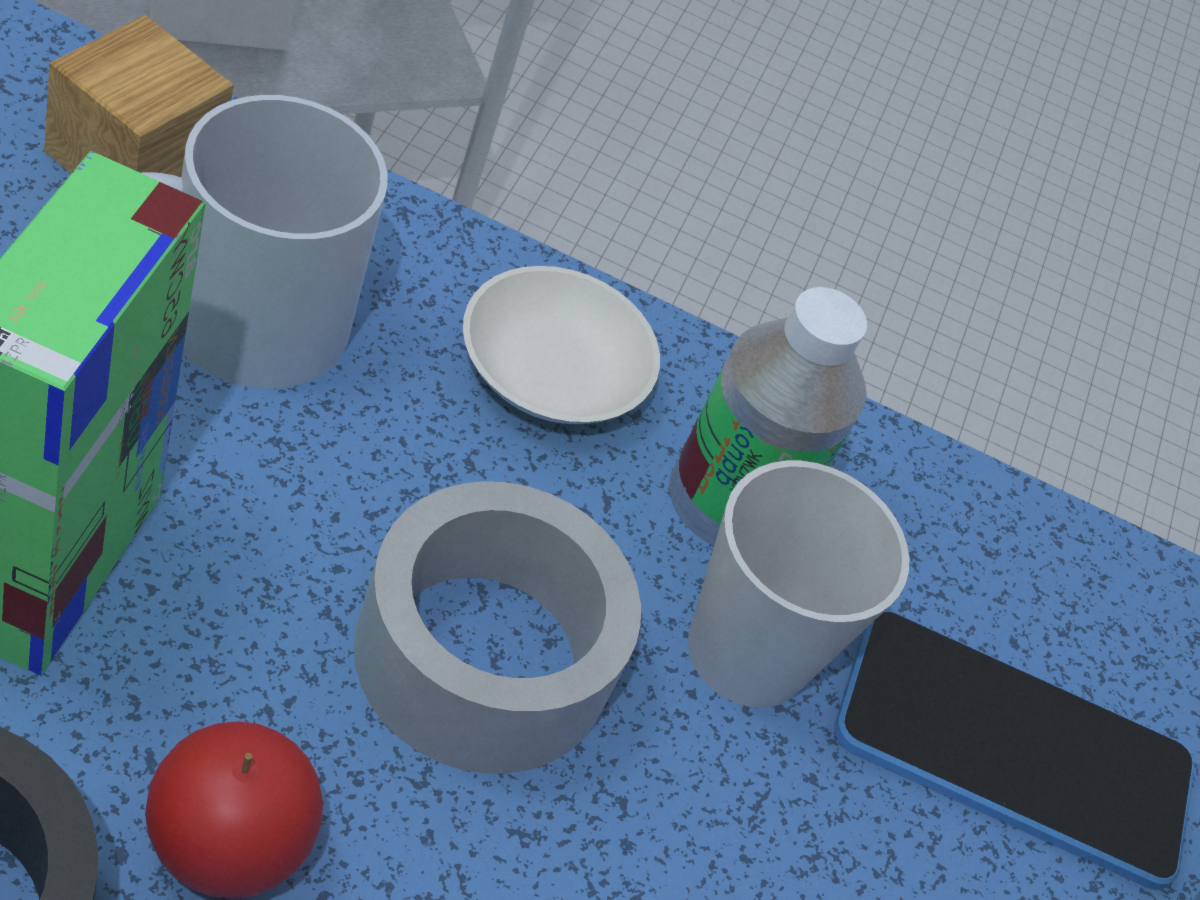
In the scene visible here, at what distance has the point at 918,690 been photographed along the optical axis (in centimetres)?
80.0

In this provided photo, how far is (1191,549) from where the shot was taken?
216.2cm

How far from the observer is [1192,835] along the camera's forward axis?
0.803 meters

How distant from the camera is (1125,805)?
31.20 inches

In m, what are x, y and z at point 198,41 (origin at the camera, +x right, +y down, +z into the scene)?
(-0.374, -0.380, 1.779)

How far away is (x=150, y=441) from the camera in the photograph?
71.2 centimetres

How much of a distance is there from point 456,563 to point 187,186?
0.184 m

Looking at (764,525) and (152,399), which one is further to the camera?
(764,525)

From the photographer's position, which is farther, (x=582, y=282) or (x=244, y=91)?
(x=244, y=91)

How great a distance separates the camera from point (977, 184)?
2460mm

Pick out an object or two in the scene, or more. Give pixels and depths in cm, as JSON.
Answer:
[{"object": "block", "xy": [129, 99], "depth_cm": 82.1}, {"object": "bowl", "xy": [561, 344], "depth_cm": 87.2}]

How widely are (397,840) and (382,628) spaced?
7.8 cm

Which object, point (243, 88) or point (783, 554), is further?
point (243, 88)

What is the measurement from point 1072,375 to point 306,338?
164.0 centimetres

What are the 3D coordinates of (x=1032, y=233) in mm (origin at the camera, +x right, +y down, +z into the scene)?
(550, -275, 2429)

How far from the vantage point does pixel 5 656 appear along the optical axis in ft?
2.310

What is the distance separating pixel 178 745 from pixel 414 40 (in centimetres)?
130.5

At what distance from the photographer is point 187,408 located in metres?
0.799
